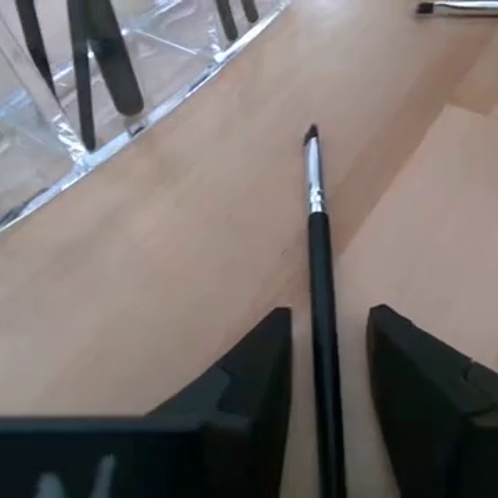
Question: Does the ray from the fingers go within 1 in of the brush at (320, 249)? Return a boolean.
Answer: True

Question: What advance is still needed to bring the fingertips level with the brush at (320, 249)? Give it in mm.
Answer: Roughly 18 mm.

